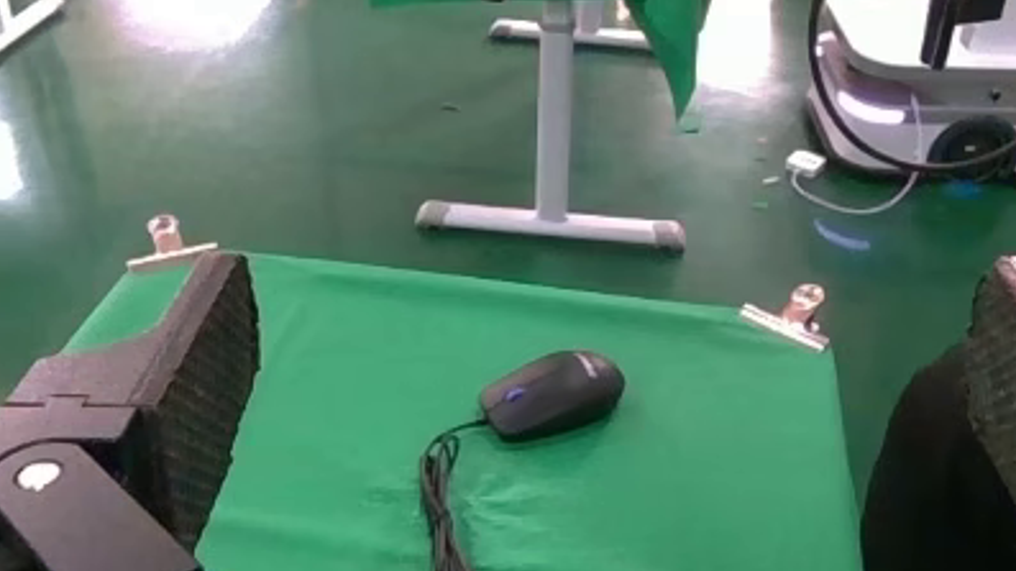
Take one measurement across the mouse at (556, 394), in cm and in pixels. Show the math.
Real size: about 10.2 cm
Opposite edges: (484, 418), (620, 373)
Size in the image = sqrt((620 - 484)^2 + (418 - 373)^2) = 143 px
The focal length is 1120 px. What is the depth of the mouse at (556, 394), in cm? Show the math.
Distance from the camera = focal length * real size / size in the image = 1120 * 10.2 / 143 = 79.9 cm
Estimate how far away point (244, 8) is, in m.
3.29
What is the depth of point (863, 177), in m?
2.50
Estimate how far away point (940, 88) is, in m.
2.31
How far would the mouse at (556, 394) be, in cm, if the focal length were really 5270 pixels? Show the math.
Distance from the camera = focal length * real size / size in the image = 5270 * 10.2 / 143 = 375.9 cm
